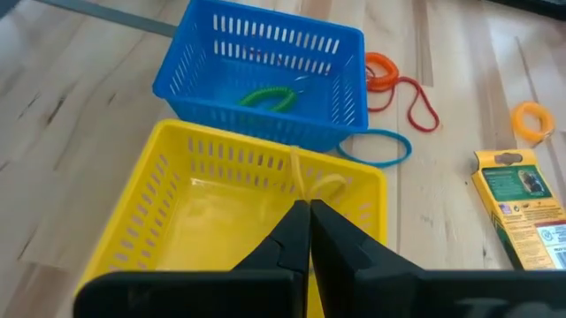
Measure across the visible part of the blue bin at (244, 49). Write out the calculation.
True span ≈ 15.1 cm
Edge pixels: (168, 51), (365, 96)
Span in the image = √((365 - 168)² + (96 - 51)²) = 202 px
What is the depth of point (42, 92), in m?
0.242
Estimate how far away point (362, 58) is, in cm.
23.7
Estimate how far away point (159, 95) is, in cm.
19.0
